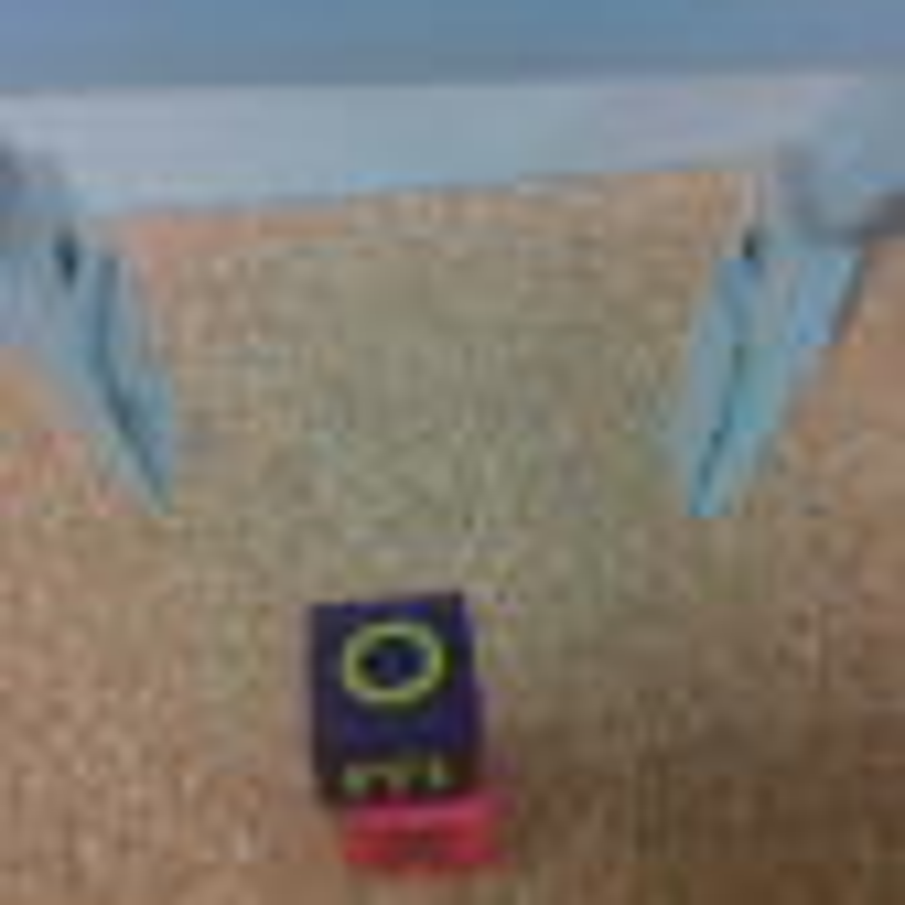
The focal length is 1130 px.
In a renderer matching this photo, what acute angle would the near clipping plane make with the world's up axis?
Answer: approx. 51°
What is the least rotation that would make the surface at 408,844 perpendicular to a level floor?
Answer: approx. 2°
